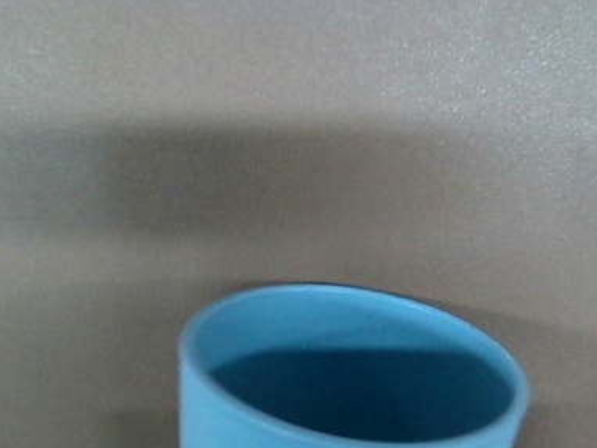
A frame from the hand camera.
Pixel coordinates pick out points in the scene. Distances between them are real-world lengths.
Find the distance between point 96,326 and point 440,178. 10.4 centimeters
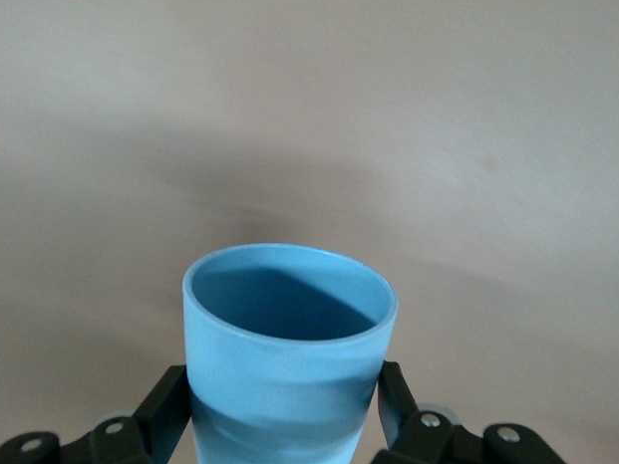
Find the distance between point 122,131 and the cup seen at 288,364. 25.2 centimeters
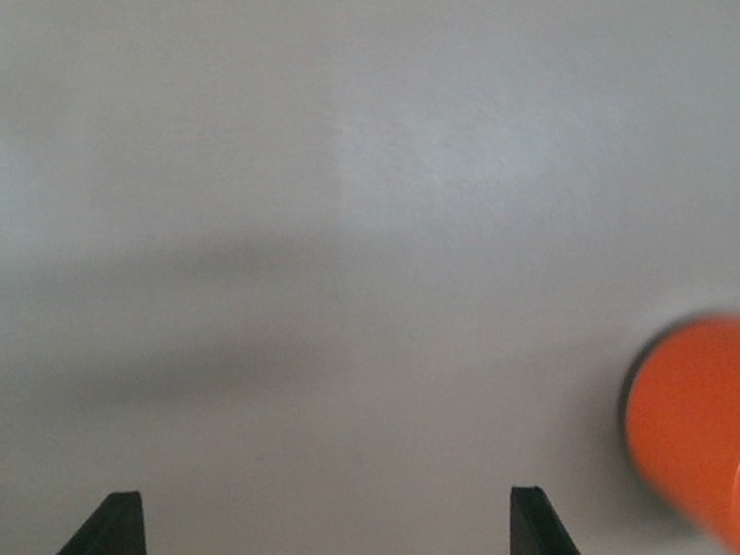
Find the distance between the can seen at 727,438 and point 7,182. 59.1 centimeters
